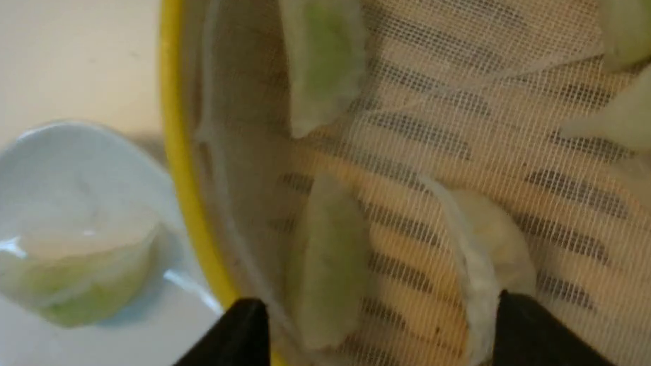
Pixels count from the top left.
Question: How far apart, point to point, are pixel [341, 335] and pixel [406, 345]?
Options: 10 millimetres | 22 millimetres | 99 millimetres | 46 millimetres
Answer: 22 millimetres

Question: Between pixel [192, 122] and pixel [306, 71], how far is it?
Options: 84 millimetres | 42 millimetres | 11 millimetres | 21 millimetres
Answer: 42 millimetres

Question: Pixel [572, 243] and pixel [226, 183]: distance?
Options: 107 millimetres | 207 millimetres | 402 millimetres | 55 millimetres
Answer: 107 millimetres

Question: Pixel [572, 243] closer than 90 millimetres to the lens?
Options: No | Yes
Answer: No

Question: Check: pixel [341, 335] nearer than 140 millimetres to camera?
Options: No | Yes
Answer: No

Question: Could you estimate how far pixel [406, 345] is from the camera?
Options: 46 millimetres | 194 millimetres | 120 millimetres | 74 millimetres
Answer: 194 millimetres

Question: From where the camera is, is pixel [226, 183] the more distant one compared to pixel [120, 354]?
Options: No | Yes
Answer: No

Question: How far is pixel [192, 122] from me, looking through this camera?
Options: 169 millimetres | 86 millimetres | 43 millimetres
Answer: 169 millimetres

